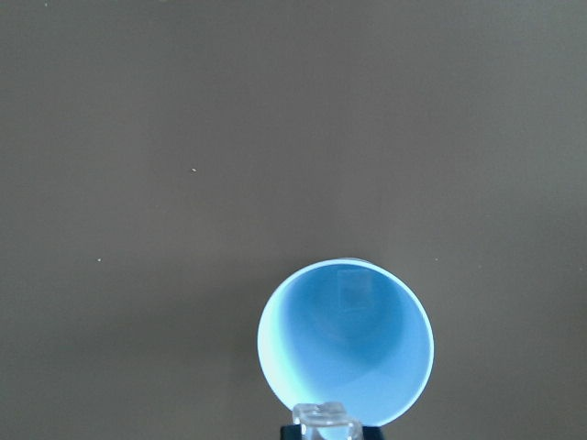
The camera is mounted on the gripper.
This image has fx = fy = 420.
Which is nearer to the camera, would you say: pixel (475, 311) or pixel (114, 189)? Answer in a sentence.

Comparing pixel (475, 311) and pixel (114, 189), the smaller distance from the camera belongs to pixel (475, 311).

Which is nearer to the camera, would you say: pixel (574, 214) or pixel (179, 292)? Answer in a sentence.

Comparing pixel (574, 214) and pixel (179, 292), the smaller distance from the camera belongs to pixel (574, 214).

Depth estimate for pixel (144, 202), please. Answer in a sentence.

The distance between the camera and pixel (144, 202) comes out to 29.2 cm.

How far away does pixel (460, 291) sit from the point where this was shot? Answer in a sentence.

The depth of pixel (460, 291) is 25.7 cm.

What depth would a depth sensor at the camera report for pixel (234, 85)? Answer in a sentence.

The camera sees pixel (234, 85) at a depth of 27.7 cm.

